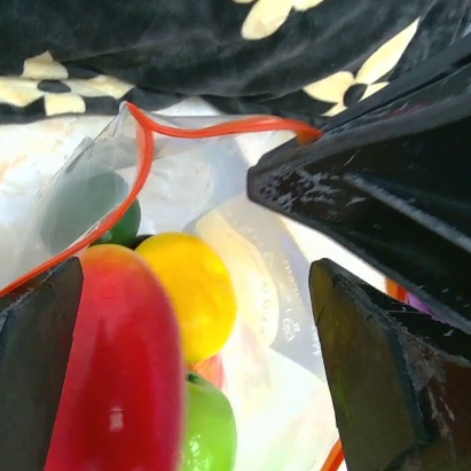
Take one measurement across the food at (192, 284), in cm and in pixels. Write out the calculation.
True size ≈ 7.5 cm
Edge pixels: (169, 232), (221, 347)
Size in the image = √((221 − 169)² + (347 − 232)²) = 126 px
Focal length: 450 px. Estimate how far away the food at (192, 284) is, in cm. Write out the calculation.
Distance = focal length × true size / size in the image = 450 × 7.5 / 126 = 26.8 cm
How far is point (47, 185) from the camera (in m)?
0.38
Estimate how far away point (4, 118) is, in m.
0.38
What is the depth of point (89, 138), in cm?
42.0
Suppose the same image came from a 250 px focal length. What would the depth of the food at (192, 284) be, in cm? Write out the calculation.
Distance = focal length × true size / size in the image = 250 × 7.5 / 126 = 14.9 cm
